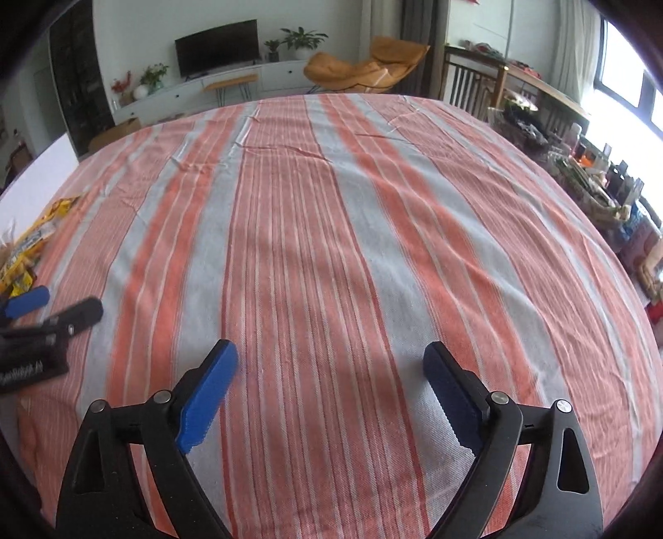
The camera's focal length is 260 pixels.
Prompt: Is the point at [311, 324] more remote from the camera than the point at [172, 112]?
A: No B: Yes
Response: A: No

Prompt: Is the point at [434, 453] nearer to the camera than the point at [528, 361], or the other way round?
A: the point at [528, 361] B: the point at [434, 453]
Response: B: the point at [434, 453]

Prompt: Give me the depth of the point at [345, 358].
A: 4.8 inches B: 8.5 inches
Response: A: 4.8 inches

